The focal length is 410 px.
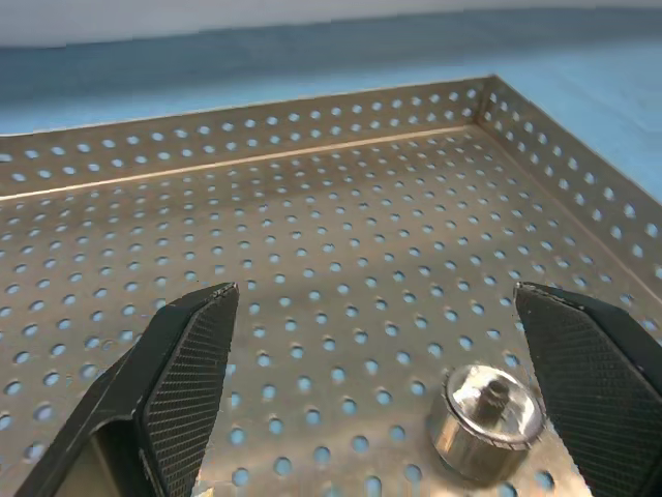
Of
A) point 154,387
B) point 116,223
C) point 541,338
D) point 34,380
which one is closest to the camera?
point 154,387

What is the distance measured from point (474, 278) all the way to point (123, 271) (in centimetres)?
19.1

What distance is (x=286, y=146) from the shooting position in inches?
11.55

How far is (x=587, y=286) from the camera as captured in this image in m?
0.22

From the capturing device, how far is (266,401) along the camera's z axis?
0.17 meters

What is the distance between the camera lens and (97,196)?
0.861 ft

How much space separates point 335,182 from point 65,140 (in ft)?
0.56

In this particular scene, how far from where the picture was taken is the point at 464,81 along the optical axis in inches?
11.95

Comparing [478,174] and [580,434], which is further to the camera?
[478,174]

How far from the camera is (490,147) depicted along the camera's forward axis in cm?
31.2

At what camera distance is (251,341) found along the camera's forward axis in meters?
0.20

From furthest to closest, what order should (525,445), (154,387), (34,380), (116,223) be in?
(116,223) → (34,380) → (525,445) → (154,387)

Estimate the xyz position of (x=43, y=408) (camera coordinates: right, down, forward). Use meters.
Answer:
(-0.116, 0.067, 0.169)

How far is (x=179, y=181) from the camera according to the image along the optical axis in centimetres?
27.4

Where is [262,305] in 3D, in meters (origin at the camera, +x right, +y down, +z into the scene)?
(-0.031, 0.030, 0.209)

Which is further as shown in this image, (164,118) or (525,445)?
(164,118)

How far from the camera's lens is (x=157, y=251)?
23.1cm

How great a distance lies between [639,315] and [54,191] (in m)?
0.35

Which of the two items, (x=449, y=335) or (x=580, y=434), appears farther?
(x=449, y=335)

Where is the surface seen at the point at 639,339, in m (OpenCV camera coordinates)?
(0.054, 0.016, 0.069)

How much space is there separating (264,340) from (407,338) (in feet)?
0.23

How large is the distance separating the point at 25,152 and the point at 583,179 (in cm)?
34.2

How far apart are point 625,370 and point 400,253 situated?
172 millimetres
